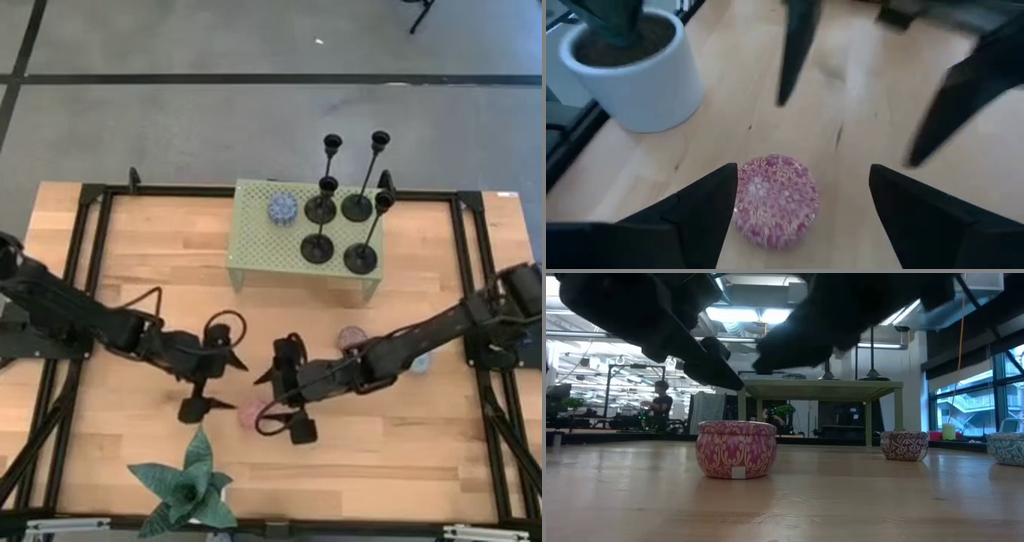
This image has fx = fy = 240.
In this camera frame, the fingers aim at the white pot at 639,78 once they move up.
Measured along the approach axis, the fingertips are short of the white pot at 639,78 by 9.5 cm.
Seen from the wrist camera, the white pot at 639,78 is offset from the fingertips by 12.3 cm left.
